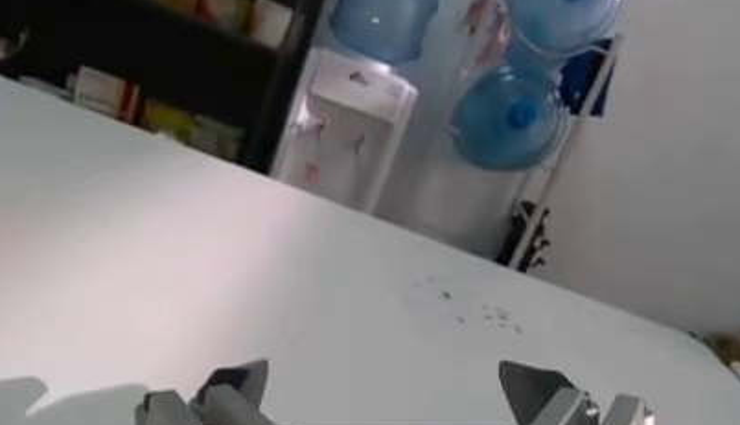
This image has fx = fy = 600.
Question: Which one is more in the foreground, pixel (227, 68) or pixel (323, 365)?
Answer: That's pixel (323, 365).

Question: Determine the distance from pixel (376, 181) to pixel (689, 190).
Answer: Best guess: 1.08 metres.

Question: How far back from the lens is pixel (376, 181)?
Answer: 1.64 metres or so.

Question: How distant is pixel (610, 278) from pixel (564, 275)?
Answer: Best guess: 0.16 metres.

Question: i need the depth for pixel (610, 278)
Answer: 2.10 metres, roughly.

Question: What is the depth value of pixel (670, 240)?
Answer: It's roughly 2.04 metres from the lens.

